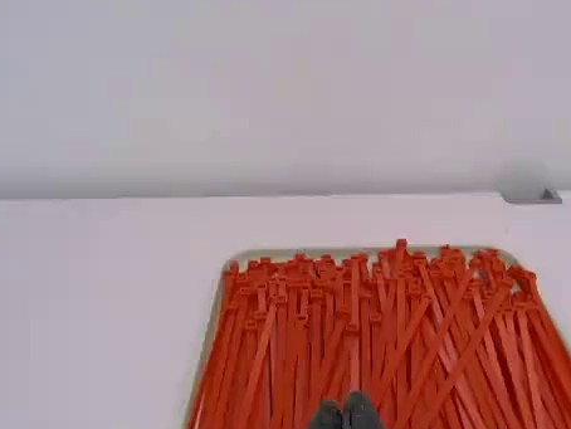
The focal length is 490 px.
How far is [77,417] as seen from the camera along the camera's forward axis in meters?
0.319

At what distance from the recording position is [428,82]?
529 mm

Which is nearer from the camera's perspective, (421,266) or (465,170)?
(421,266)

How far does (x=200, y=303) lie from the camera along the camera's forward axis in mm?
408

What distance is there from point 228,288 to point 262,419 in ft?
0.441

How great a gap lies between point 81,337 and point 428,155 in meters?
0.405

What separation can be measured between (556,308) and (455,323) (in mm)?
105

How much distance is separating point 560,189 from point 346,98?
29.2 centimetres

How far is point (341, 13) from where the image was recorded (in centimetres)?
50.2

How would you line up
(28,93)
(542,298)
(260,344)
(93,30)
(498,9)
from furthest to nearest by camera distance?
(28,93)
(93,30)
(498,9)
(542,298)
(260,344)

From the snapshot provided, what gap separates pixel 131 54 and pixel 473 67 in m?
0.360

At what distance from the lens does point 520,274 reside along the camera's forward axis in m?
0.398

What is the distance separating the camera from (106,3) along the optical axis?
20.13 inches

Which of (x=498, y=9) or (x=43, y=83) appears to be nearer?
(x=498, y=9)

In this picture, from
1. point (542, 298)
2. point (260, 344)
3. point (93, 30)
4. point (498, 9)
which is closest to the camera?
point (260, 344)

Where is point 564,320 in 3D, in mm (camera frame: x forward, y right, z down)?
(366, 223, 84)

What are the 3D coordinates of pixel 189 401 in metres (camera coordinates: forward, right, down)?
(0.314, -0.061, 0.120)

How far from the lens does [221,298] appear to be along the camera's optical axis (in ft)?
1.330

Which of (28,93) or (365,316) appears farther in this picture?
(28,93)

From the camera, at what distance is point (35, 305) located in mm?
421

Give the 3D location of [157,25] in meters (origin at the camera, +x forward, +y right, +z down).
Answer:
(0.519, -0.126, -0.188)

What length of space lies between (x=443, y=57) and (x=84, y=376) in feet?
1.467

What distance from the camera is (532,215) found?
507 millimetres
